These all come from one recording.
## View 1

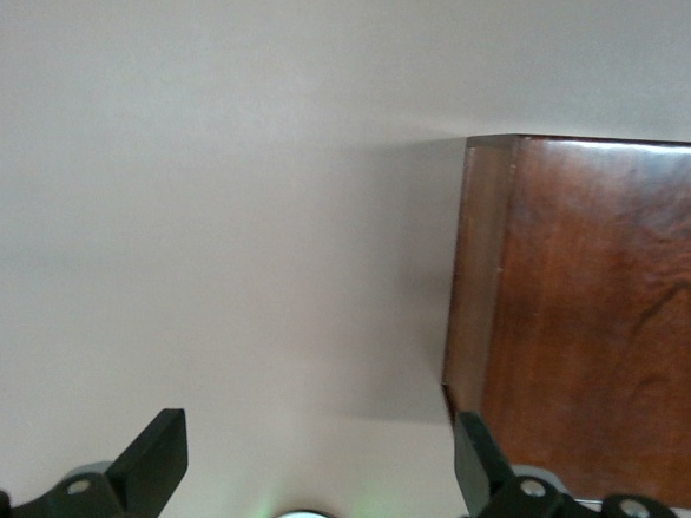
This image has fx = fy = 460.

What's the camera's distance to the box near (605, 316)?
15.6 inches

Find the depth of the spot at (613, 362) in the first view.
16.0 inches

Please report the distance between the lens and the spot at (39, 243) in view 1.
25.5 inches

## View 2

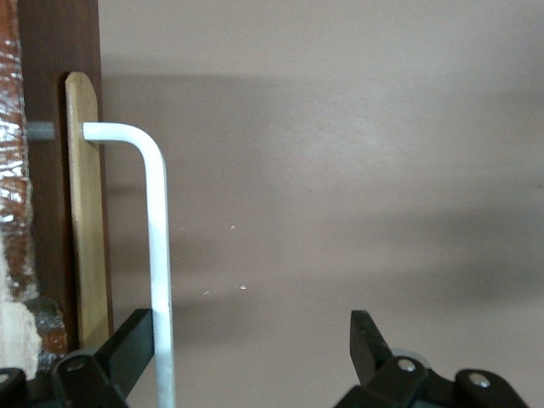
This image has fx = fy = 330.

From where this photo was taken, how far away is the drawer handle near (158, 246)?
5.3 inches

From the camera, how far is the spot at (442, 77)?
12.3 inches

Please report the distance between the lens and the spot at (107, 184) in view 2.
10.9 inches

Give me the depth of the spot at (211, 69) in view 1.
22.7 inches

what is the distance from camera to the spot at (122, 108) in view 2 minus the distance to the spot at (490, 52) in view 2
-1.7 inches

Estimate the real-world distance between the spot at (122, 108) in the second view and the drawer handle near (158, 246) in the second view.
7.5 inches

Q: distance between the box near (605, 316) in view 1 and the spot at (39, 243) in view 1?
28.1 inches

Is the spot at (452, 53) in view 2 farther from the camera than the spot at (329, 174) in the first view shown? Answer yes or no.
no

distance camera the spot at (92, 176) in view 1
24.4 inches

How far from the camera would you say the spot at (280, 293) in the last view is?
11.8 inches

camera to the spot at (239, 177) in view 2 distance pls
11.5 inches

